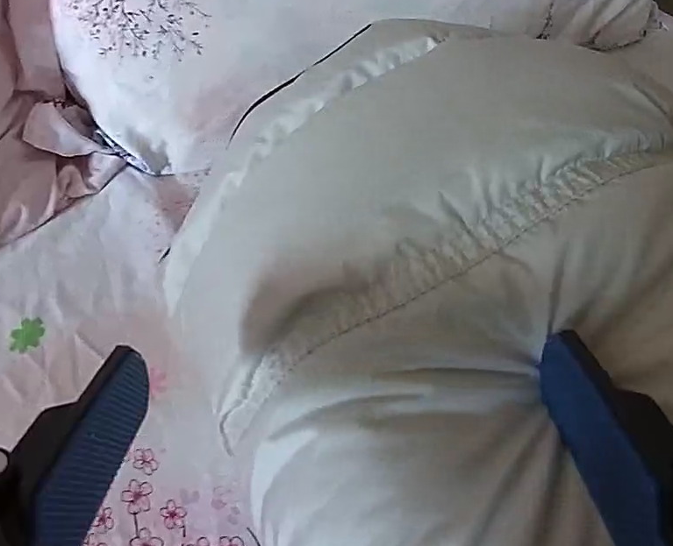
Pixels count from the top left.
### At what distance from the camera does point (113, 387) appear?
Measured from the camera, point (113, 387) is 10.0 centimeters away.

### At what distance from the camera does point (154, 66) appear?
Measured from the camera, point (154, 66) is 29.6 centimeters away.

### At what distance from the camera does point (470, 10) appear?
Measured from the camera, point (470, 10) is 32.2 centimeters away.

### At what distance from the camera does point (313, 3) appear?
Measured from the camera, point (313, 3) is 29.3 centimeters away.

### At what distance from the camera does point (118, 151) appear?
Measured from the camera, point (118, 151) is 34.0 centimeters away.

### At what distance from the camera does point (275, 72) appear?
Measured from the camera, point (275, 72) is 30.9 centimeters away.

